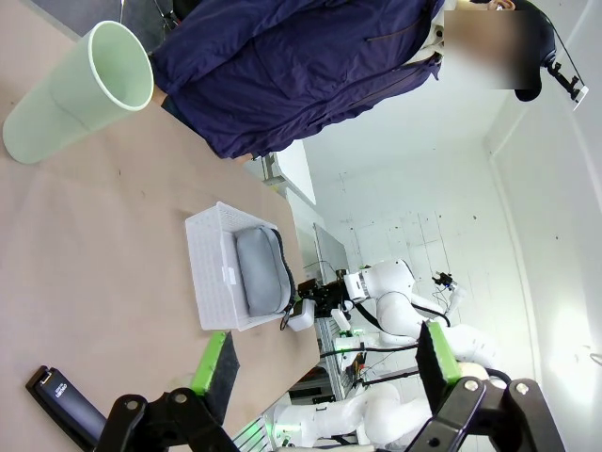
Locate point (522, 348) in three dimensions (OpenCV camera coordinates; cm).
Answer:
(231.2, 122.7, 292.0)

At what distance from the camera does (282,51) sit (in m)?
0.588

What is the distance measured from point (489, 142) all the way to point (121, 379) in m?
3.943

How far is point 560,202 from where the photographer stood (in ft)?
7.318

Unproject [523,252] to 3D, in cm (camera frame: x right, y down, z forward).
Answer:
(228.3, 21.6, 301.5)

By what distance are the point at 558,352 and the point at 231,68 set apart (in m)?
3.415

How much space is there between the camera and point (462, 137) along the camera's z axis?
11.003 ft

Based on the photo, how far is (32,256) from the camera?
26.6 centimetres

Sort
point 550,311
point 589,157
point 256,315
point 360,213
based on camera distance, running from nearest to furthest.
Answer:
point 256,315, point 589,157, point 550,311, point 360,213

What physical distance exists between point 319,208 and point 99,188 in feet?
11.620

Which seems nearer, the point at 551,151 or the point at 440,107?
the point at 551,151

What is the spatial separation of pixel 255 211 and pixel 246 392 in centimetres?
47.6

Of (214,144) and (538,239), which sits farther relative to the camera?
(538,239)

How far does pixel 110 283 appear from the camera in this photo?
369 millimetres

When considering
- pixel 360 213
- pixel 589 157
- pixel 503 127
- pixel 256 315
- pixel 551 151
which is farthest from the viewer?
pixel 360 213

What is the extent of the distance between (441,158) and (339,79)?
10.926 feet

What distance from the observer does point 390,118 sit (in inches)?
118.90

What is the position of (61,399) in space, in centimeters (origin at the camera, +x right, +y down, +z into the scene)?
(-21.1, 14.7, 21.9)

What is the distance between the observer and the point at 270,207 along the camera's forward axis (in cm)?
103.8

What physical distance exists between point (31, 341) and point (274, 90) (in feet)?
1.949

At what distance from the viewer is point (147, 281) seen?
43.9cm

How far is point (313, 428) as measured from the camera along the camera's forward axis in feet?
3.010

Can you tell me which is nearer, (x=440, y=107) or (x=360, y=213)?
(x=440, y=107)
